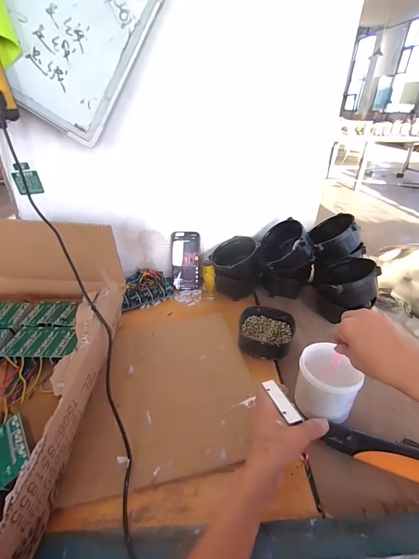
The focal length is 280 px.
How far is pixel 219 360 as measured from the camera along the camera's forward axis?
582 millimetres

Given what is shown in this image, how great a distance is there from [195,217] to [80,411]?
1.800 feet

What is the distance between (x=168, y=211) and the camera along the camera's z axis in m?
0.775

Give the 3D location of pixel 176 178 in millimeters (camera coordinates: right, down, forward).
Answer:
(-87, -266, 743)

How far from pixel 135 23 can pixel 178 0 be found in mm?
92

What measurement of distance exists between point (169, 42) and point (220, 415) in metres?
0.729

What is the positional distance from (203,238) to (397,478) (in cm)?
63.9

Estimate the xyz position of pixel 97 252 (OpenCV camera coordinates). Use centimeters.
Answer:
(-24.2, -5.7, 60.6)

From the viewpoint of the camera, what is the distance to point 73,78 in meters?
0.557

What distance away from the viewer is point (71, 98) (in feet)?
1.870

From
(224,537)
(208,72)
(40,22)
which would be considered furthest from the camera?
(208,72)

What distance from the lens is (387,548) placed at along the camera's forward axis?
344mm

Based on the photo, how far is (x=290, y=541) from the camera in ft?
1.146

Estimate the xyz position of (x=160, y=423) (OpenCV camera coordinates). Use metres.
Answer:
(-0.081, 0.240, 0.469)

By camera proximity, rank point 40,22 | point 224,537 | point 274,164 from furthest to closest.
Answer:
point 274,164 → point 40,22 → point 224,537

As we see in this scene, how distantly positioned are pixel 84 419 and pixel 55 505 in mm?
116

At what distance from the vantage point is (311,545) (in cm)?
34.6

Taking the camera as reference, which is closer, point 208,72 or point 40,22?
point 40,22

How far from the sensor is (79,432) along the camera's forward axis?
452mm

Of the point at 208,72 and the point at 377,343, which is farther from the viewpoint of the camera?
the point at 208,72

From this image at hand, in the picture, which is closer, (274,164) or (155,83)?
(155,83)

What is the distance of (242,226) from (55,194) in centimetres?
50.7

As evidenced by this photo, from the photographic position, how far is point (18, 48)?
52.0 centimetres
